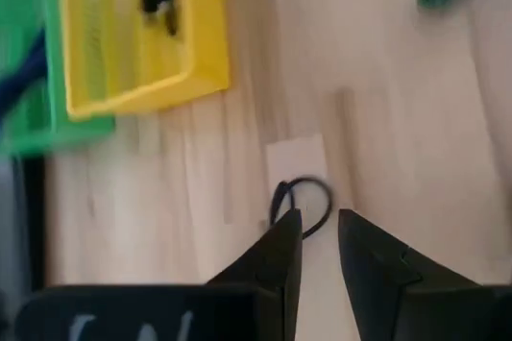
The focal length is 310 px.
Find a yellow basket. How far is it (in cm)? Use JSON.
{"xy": [140, 68], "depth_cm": 26.4}
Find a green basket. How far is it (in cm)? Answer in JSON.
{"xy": [14, 32], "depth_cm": 30.1}
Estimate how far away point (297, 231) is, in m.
0.088
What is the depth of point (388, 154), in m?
0.186
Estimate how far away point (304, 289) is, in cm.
20.2
